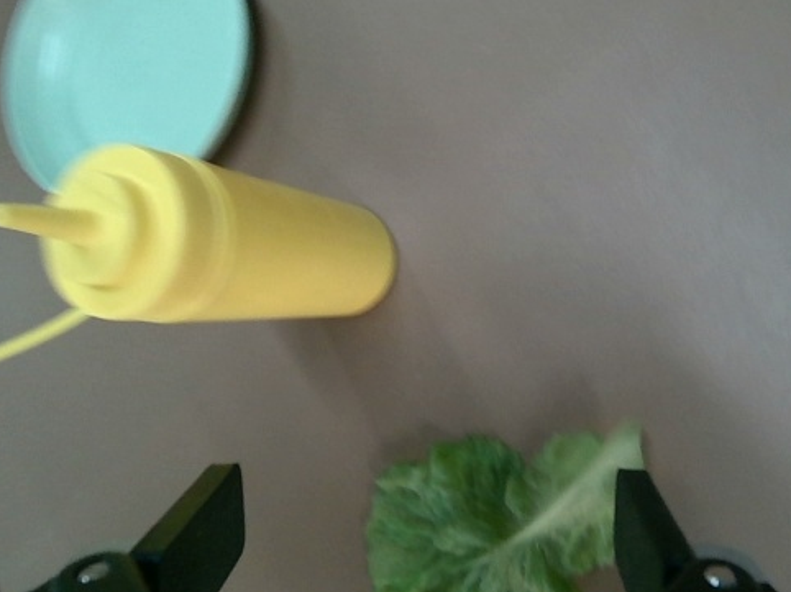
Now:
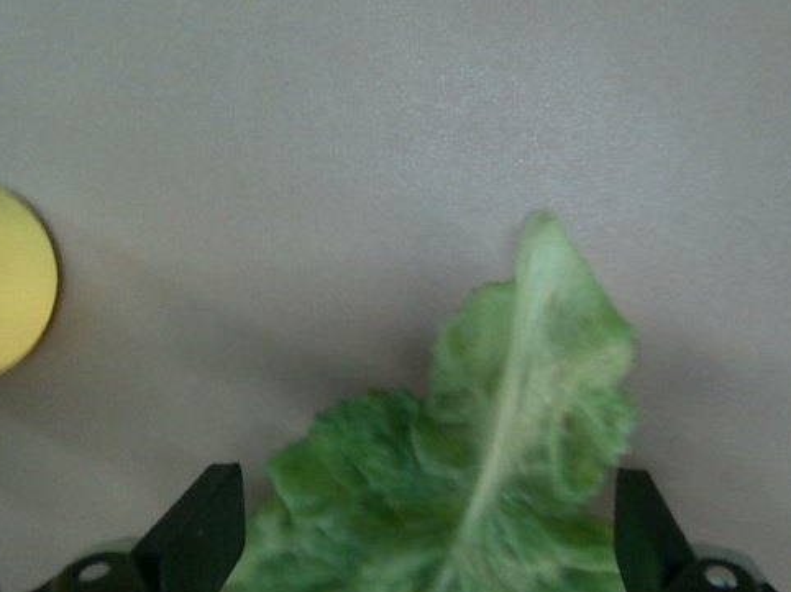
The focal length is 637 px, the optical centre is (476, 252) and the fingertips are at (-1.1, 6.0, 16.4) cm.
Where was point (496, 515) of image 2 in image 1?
[526, 548]
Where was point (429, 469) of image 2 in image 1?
[507, 503]
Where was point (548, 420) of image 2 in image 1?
[579, 522]
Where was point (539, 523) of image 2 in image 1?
[544, 567]
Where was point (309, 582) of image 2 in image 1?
[417, 514]
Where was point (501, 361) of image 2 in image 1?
[573, 477]
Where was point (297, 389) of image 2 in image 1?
[466, 416]
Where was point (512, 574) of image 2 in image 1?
[516, 582]
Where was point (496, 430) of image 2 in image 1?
[551, 508]
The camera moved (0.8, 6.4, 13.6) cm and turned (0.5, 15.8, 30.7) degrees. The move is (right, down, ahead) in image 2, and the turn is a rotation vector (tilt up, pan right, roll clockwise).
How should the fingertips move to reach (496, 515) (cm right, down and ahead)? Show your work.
In image 1: (526, 548)
Lens distortion: small, but there's too little parallax to triangulate reliably
Depth ≈ 17.8 cm
Right of the camera = (x − centre x) × depth ÷ focal length = (496 − 476) × 17.8 ÷ 637 = 0.6 cm
Down from the camera = (y − centre y) × depth ÷ focal length = (515 − 252) × 17.8 ÷ 637 = 7.3 cm
Offset = (right, down, depth) − fingertips = (0.6, 7.3, 17.8) − (-1.1, 6.0, 16.4) = (1.7, 1.3, 1.4) cm
Is that point where the fingertips would close? maybe
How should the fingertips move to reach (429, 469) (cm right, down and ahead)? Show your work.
In image 1: (507, 503)
Lens distortion: small
Without the rotation = (507, 503) rotated by (-0.5, -15.8, -30.7) degrees = (465, 503)
Disparity in x = 465 − 429 = 36 px
Pixels from centre = 465 − 476 = -11 px
Depth = (focal length × move right − pixels from centre × move ahead) ÷ disparity = (637 × 0.8 − (-11) × 13.6) ÷ 36 = (509.6 − (-149.6)) ÷ 36 = 659.2 ÷ 36 = 18.3 cm
Right of the camera = (x − centre x) × depth ÷ focal length = (429 − 476) × 18.3 ÷ 637 = -1.4 cm
Down from the camera = (y − centre y) × depth ÷ focal length = (469 − 252) × 18.3 ÷ 637 = 6.2 cm
Offset = (right, down, depth) − fingertips = (-1.4, 6.2, 18.3) − (-1.1, 6.0, 16.4) = (-0.3, 0.2, 1.9) cm
Is that point where the fingertips would close? no
